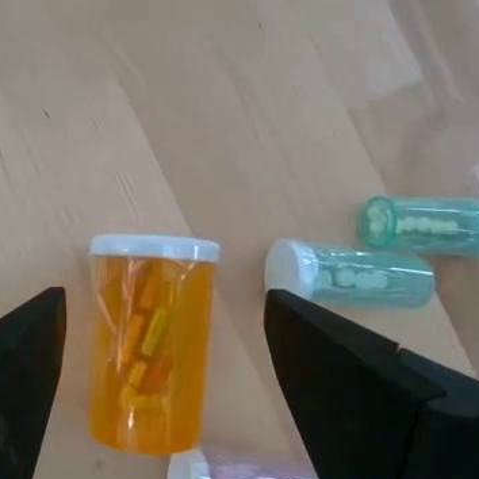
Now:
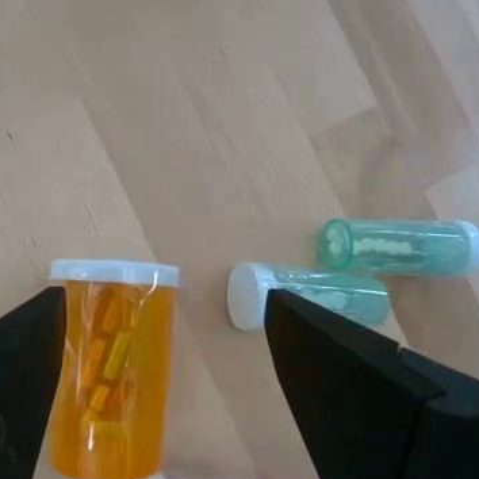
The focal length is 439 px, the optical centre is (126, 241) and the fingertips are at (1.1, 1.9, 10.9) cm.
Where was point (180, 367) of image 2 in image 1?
[218, 344]
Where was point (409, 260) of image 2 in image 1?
[454, 239]
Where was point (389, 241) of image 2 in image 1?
[433, 219]
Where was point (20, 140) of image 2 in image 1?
[57, 118]
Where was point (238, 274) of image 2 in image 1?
[277, 251]
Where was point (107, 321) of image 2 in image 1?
[145, 298]
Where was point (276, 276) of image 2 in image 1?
[316, 254]
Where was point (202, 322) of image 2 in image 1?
[240, 299]
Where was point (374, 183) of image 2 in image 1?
[417, 159]
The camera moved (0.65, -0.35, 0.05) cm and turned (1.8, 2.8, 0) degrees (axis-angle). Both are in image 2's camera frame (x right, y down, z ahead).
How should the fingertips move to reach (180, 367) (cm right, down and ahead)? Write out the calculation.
Match in image 1: (218, 344)
Lens distortion: small
Corrected for the turn = (218, 344) rotated by (-1.8, -2.8, 0) degrees = (196, 358)
Parallax in x = 196 - 180 = 16 px
Pixels from centre = 196 - 126 = 70 px
Depth = (focal length × move right - pixels from centre × move ahead) / parallax = (439 × 0.65 - 70 × 0.05) / 16 = (285.35 - 3.5) / 16 = 281.85 / 16 = 17.6 cm
Right of the camera = (x - centre x) × depth / focal length = (180 - 126) × 17.6 / 439 = 2.2 cm
Down from the camera = (y - centre y) × depth / focal length = (367 - 241) × 17.6 / 439 = 5.1 cm
From the fingertips = (right, down, depth) - fingertips = (2.2, 5.1, 17.6) - (1.1, 1.9, 10.9) = (1.1, 3.2, 6.7) cm
Would the fingertips close on that exact spot? no
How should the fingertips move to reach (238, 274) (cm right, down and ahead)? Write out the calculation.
Match in image 1: (277, 251)
Lens distortion: small
Corrected for the turn = (277, 251) rotated by (-1.8, -2.8, 0) degrees = (254, 265)
Parallax in x = 254 - 238 = 16 px
Pixels from centre = 254 - 126 = 128 px
Depth = (focal length × move right - pixels from centre × move ahead) / parallax = (439 × 0.65 - 128 × 0.05) / 16 = (285.35 - 6.4) / 16 = 278.95 / 16 = 17.4 cm
Right of the camera = (x - centre x) × depth / focal length = (238 - 126) × 17.4 / 439 = 4.4 cm
Down from the camera = (y - centre y) × depth / focal length = (274 - 241) × 17.4 / 439 = 1.3 cm
From the fingertips = (right, down, depth) - fingertips = (4.4, 1.3, 17.4) - (1.1, 1.9, 10.9) = (3.3, -0.6, 6.5) cm
Would the fingertips close on that exact spot? no
